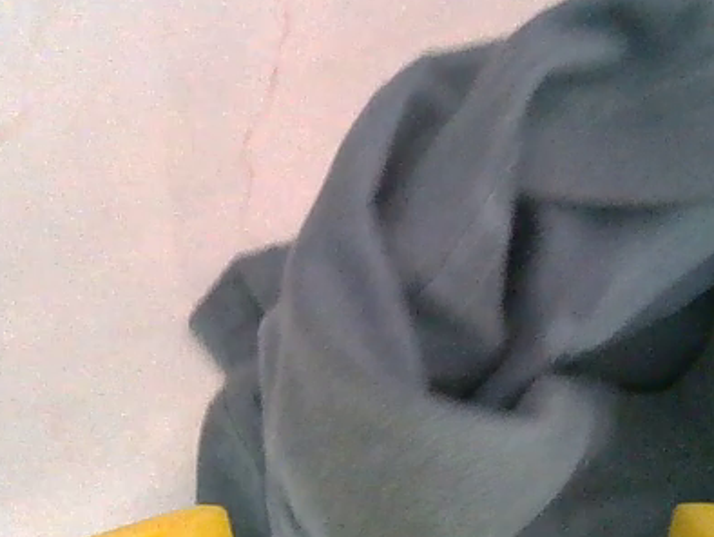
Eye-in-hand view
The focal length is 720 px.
Prompt: Camera distance of the point at (22,438)?
Response: 0.297 meters

Prompt: Camera distance of the point at (700,527)?
Response: 0.079 meters

Prompt: Camera distance of the point at (428,109)?
Response: 0.120 meters

Prompt: Camera distance of the point at (486,195)?
Response: 0.103 meters

Prompt: Camera distance of the point at (506,347)?
Response: 0.108 meters

Prompt: Camera distance of the point at (693,33)?
Response: 0.093 meters

